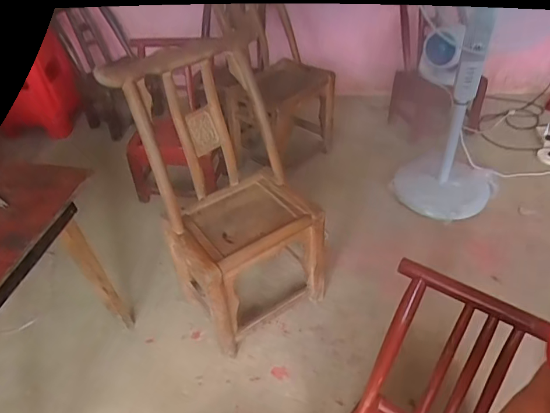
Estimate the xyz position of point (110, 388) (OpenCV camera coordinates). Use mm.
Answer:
(-508, 562, 1396)

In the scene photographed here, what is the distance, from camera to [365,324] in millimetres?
1537

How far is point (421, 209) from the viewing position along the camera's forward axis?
192.3 cm

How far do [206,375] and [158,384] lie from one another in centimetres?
15.0

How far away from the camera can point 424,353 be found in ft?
5.025

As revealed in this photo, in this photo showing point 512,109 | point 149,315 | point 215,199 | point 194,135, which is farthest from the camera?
point 512,109

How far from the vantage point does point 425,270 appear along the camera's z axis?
0.927 m

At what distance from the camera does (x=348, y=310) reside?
157.2 cm

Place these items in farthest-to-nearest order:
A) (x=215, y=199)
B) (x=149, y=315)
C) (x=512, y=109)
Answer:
1. (x=512, y=109)
2. (x=149, y=315)
3. (x=215, y=199)

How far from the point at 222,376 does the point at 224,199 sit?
558mm

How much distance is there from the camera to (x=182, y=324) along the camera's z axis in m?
1.560

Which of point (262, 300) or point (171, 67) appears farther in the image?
point (262, 300)

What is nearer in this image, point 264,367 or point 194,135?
point 194,135

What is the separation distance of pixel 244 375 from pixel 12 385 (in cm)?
71.8

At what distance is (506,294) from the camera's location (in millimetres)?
1757

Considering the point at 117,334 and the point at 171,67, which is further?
the point at 117,334

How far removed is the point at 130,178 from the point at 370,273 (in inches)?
41.22

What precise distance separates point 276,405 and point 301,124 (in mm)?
1185

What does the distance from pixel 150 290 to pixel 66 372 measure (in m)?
0.555

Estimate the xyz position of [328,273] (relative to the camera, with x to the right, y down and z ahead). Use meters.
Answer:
(0.191, 0.238, 1.602)

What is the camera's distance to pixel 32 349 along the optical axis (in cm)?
146.7

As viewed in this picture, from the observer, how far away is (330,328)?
5.059 ft

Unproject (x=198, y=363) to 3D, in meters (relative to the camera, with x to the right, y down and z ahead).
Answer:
(-0.245, 0.505, 1.456)
